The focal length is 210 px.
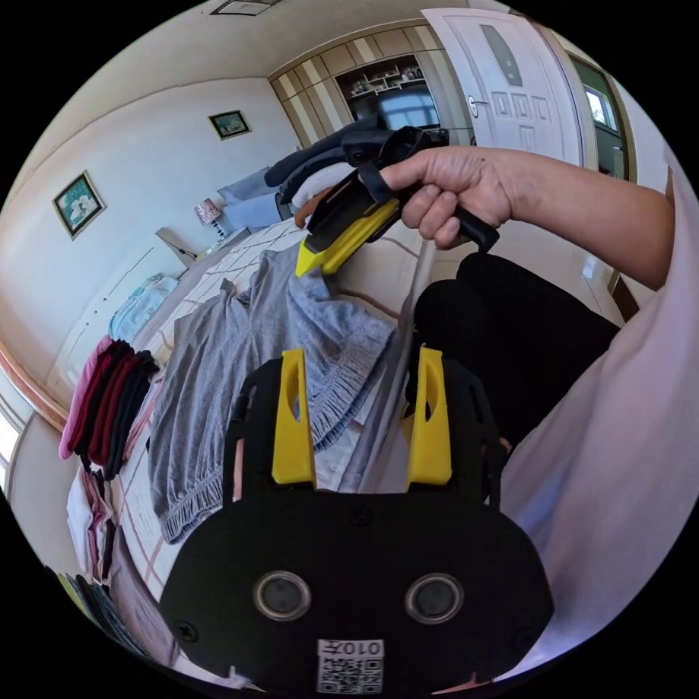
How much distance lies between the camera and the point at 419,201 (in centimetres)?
15.6

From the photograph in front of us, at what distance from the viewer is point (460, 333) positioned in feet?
1.007

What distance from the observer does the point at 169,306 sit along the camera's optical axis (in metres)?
1.064

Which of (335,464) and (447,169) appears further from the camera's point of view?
(335,464)

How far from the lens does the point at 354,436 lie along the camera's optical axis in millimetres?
277

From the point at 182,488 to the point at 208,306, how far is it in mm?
546

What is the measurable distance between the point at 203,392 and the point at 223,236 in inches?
106.76

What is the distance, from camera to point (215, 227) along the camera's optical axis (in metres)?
2.096

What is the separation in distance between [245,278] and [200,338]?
277 mm

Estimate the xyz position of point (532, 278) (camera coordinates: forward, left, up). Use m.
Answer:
(0.278, -0.321, 0.126)

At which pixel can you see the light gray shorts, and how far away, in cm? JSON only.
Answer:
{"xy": [234, 359], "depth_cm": 32.7}

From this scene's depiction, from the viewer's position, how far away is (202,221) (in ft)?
6.171

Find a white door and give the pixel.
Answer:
[508, 78]

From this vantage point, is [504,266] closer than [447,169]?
No

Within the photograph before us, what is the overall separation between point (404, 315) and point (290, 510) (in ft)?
1.269

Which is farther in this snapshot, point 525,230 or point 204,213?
point 204,213

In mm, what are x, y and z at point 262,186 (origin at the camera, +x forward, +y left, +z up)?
(2215, 1169, 2170)

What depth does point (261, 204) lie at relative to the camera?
178.5cm

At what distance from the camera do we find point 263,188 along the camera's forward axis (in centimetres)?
222.4
